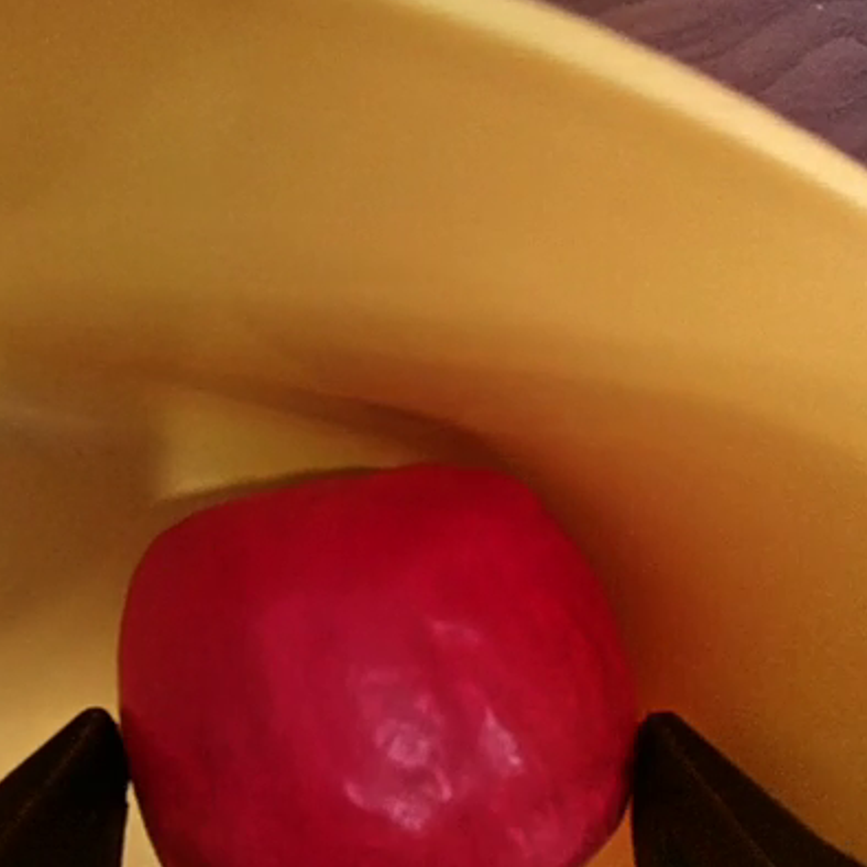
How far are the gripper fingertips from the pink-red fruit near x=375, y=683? It's 3.0 cm.
